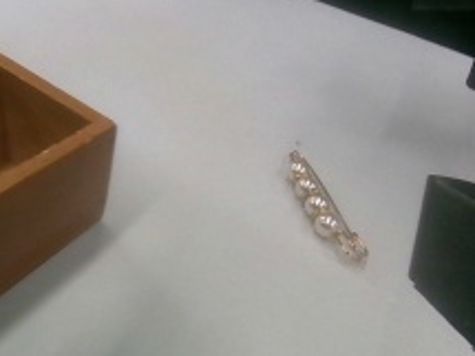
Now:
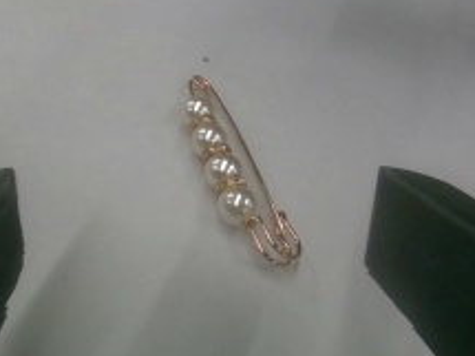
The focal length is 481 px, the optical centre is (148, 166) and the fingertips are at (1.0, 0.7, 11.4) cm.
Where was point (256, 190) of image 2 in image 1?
[338, 218]
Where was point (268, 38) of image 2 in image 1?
[339, 133]
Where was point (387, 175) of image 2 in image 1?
[437, 184]
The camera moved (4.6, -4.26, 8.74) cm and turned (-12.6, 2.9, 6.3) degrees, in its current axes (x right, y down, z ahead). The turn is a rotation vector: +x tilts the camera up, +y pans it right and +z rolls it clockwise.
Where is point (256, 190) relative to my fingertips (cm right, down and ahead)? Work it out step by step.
Same point in image 1: (338, 218)
Lens distortion: small
Without the rotation = (338, 218) rotated by (12.6, -2.9, -6.3) degrees = (310, 92)
Shift in y = 92 - 190 = -98 px
Pixels from centre = 92 - 166 = -74 px
Depth = (focal length × move down - pixels from centre × move ahead) / shift = (481 × (-4.26) - (-74) × 8.74) / (-98) = (-2049.06 - (-646.76)) / (-98) = -1402.3 / (-98) = 14.3 cm
Right of the camera = (x - centre x) × depth / focal length = (256 - 148) × 14.3 / 481 = 3.2 cm
Down from the camera = (y - centre y) × depth / focal length = (190 - 166) × 14.3 / 481 = 0.7 cm
Offset = (right, down, depth) - fingertips = (3.2, 0.7, 14.3) - (1.0, 0.7, 11.4) = (2.2, 0.0, 2.9) cm
If I closed now, would that point be between the fingertips? no
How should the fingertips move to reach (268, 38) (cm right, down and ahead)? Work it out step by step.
Same point in image 1: (339, 133)
Lens distortion: small
Without the rotation = (339, 133) rotated by (12.6, -2.9, -6.3) degrees = (308, 5)
Shift in x = 308 - 268 = 40 px
Pixels from centre = 308 - 148 = 160 px
Depth = (focal length × move right - pixels from centre × move ahead) / shift = (481 × 4.6 - 160 × 8.74) / 40 = (2212.6 - 1398.4) / 40 = 814.2 / 40 = 20.4 cm
Right of the camera = (x - centre x) × depth / focal length = (268 - 148) × 20.4 / 481 = 5.1 cm
Down from the camera = (y - centre y) × depth / focal length = (38 - 166) × 20.4 / 481 = -5.4 cm
Offset = (right, down, depth) - fingertips = (5.1, -5.4, 20.4) - (1.0, 0.7, 11.4) = (4.1, -6.1, 9.0) cm
If I closed now, would that point be between the fingertips? no
